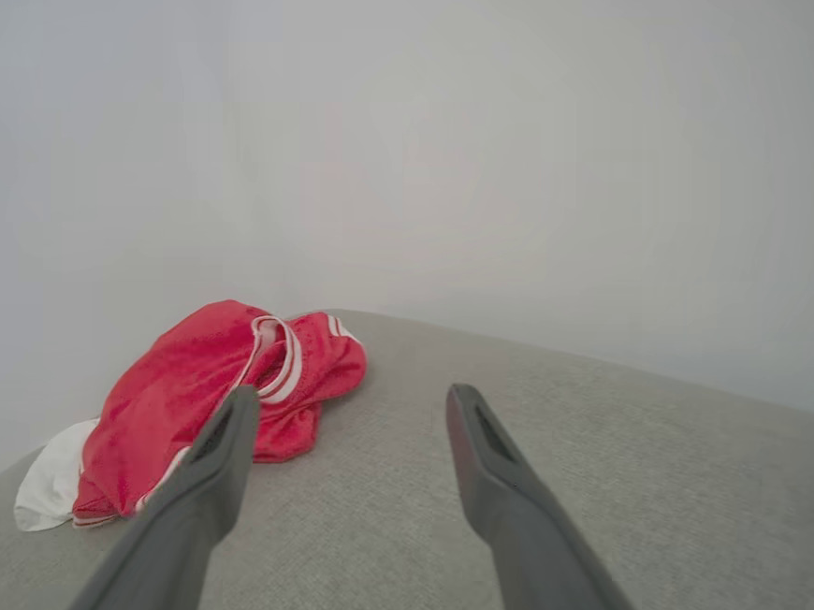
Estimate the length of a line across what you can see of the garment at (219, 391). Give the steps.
Real size ≈ 22.1 cm
Endpoints: (89, 437), (358, 343)
Size in the image = √((358 - 89)² + (437 - 343)²) = 285 px
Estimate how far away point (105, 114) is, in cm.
80.3
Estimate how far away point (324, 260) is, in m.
0.776
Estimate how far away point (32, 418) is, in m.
0.822
